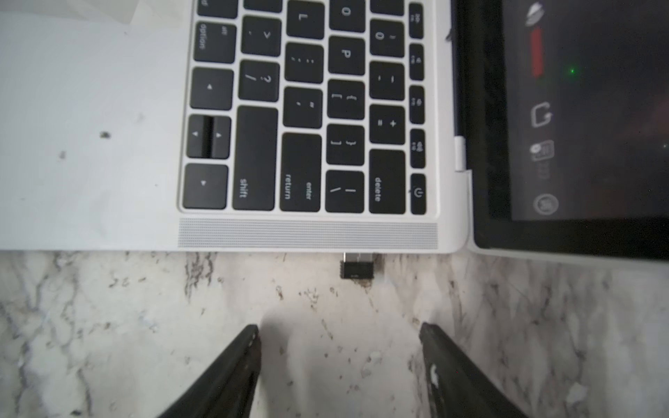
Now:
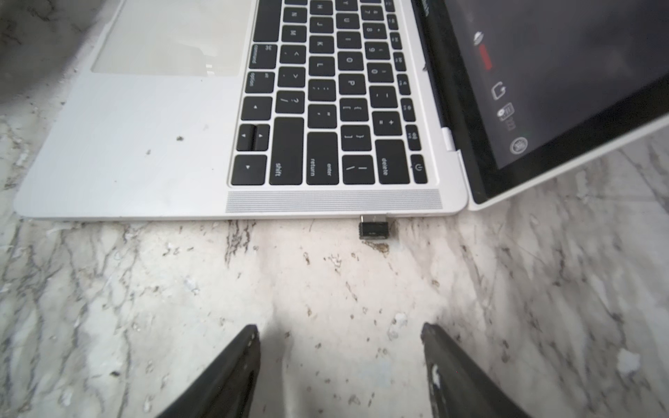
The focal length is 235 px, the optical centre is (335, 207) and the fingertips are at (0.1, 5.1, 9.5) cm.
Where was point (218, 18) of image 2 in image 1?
out of view
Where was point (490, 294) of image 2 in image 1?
[468, 333]
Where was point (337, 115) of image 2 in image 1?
[323, 107]
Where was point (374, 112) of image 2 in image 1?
[372, 105]
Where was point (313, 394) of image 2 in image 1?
out of view
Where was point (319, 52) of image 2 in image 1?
out of view
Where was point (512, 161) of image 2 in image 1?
[532, 219]
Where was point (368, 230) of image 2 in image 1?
[350, 272]
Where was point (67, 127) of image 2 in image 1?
out of view
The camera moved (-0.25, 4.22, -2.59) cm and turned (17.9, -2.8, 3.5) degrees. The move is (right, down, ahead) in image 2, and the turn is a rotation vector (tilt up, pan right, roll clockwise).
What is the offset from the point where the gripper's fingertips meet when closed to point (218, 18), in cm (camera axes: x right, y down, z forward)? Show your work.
Match in image 1: out of view, so can't triangulate
Depth ~ 16.1 cm
Right of the camera ~ -8.1 cm
Down from the camera ~ -12.1 cm
Offset = (right, down, depth) - fingertips = (-8.1, -12.1, 16.1) - (0.1, 5.1, 9.5) = (-8.2, -17.2, 6.6) cm
Between the fingers? no
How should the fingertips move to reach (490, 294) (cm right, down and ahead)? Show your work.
Match in image 1: (468, 333)
Lens distortion: small
Without the rotation = (468, 333) rotated by (-17.9, 2.8, -3.5) degrees = (535, 446)
Parallax in y = 446 - 294 = 152 px
Pixels from centre = 446 - 207 = 239 px
Depth = (focal length * move down - pixels from centre * move ahead) / parallax = (235 * 4.22 - 239 * (-2.59)) / 152 = (991.7 - (-619.01)) / 152 = 1610.71 / 152 = 10.6 cm
Right of the camera ~ 7.0 cm
Down from the camera ~ 3.7 cm
Offset = (right, down, depth) - fingertips = (7.0, 3.7, 10.6) - (0.1, 5.1, 9.5) = (6.9, -1.4, 1.1) cm
Between the fingers? no
